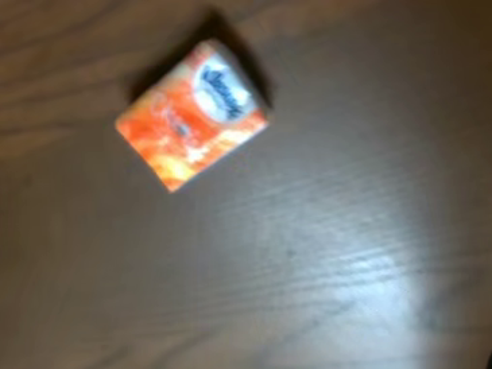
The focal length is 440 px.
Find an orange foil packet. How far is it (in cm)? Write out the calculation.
Pixel: (197, 115)
Endpoints: (146, 159), (243, 76)
Apparent size = sqrt((243 - 146)^2 + (159 - 76)^2) = 128 px
Actual size ≈ 7.3 cm
Depth = focal length * actual size / apparent size = 440 * 7.3 / 128 = 25.1 cm
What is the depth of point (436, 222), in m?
0.28
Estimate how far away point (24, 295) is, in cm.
37.0
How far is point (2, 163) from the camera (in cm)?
30.8
